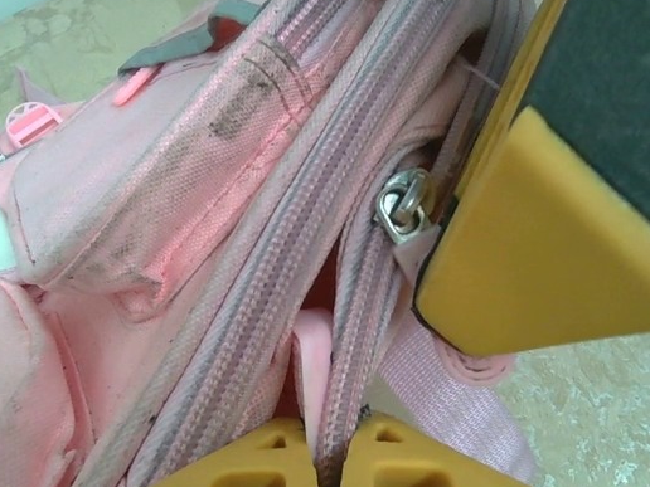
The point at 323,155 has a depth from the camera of 9cm.
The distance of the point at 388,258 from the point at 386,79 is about 3cm.
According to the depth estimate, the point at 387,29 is 10cm from the camera.
